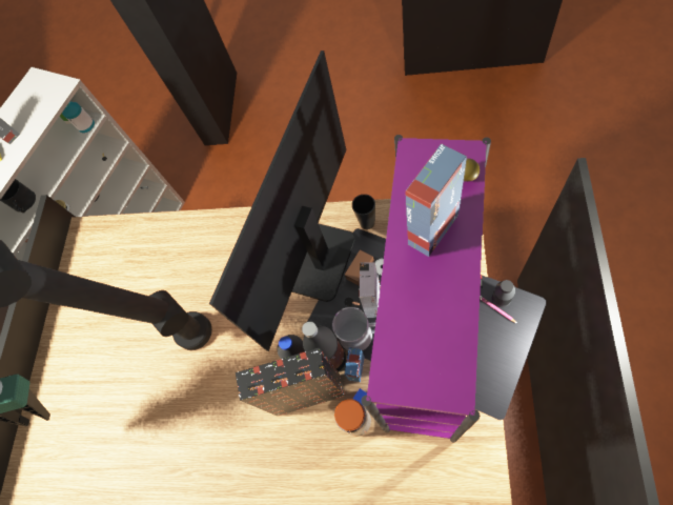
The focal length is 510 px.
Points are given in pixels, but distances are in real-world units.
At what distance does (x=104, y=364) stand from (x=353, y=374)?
72.1 centimetres

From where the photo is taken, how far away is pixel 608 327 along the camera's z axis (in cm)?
115.2

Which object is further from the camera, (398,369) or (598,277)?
(598,277)

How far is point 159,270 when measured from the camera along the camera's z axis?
151.5cm

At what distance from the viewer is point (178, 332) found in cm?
130.8

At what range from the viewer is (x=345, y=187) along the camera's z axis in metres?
2.431

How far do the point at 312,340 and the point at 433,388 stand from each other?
38.3 centimetres

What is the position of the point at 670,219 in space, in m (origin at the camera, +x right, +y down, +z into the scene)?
(1.402, -0.139, 2.131)

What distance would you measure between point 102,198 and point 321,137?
1362 mm

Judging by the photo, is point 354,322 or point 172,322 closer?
point 172,322

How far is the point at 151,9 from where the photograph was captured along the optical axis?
6.197 ft

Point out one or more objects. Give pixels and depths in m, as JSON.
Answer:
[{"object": "box", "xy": [290, 383], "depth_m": 1.022}, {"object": "bottle", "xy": [325, 343], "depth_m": 1.125}, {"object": "cup", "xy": [364, 206], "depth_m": 1.438}, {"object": "block", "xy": [353, 267], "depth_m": 1.386}]

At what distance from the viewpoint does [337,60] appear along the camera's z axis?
9.061ft

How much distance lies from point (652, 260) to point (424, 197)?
1.818 metres

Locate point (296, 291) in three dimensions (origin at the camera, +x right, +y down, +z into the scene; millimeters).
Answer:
(-113, 110, 1411)

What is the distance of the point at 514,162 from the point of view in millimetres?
2349

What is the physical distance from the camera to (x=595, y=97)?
2424 mm

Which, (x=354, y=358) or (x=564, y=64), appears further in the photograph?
(x=564, y=64)
